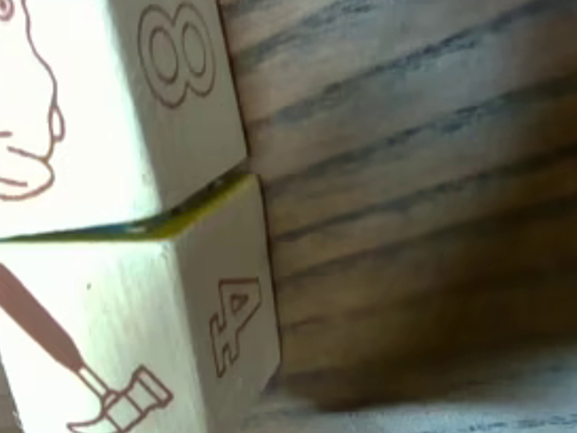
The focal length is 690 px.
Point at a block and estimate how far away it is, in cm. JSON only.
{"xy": [134, 317], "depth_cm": 8.1}
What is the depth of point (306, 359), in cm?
11.0
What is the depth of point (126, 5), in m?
0.07
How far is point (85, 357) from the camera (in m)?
0.09
